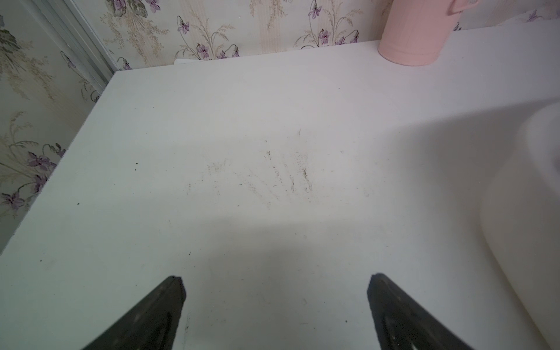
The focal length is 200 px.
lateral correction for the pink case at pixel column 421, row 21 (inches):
7.5 right
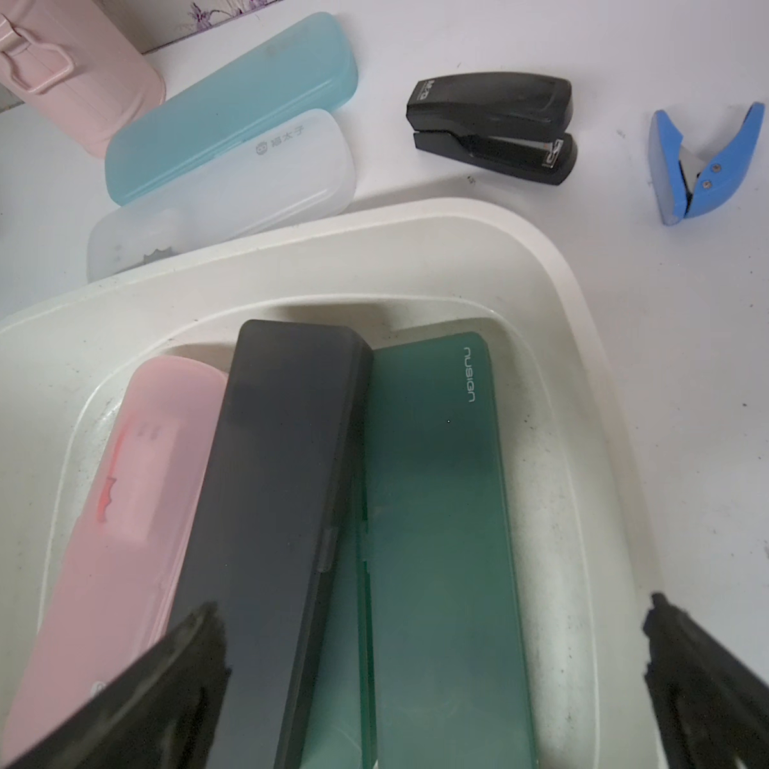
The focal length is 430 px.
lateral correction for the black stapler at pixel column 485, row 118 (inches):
1.3 right
